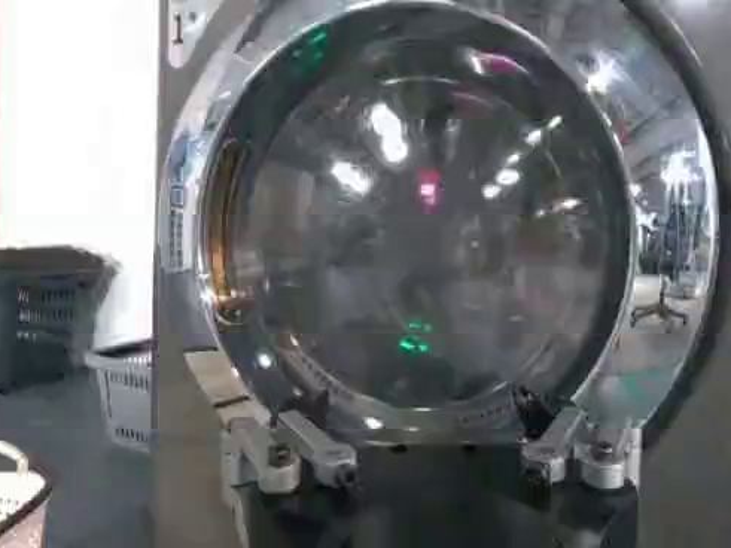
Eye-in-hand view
[request] which one closer to camera, the spot at (122, 166) or the spot at (161, 145)?
[reply] It looks like the spot at (161, 145) is nearer.
[request] I'd like the distance from the camera to the spot at (280, 325). Roughly is fine.
[reply] I'd estimate 581 millimetres.
[request] Tell me the distance between the camera and the spot at (176, 301). Roughly is fine.
[reply] The camera is 573 millimetres from the spot at (176, 301).
[request] Depth reading at the spot at (612, 88)? Roughly is fine.
[reply] It's about 415 millimetres away.
[request] what depth is the spot at (110, 314) at
Roughly is fine.
[reply] About 1522 millimetres from the camera.
[request] Distance of the spot at (26, 239) from the lens? Roughly is fine.
[reply] 1632 millimetres or so.
[request] Measure the spot at (280, 325) to the spot at (110, 314), straight line. Roughly is fine.
[reply] Approximately 1150 millimetres.
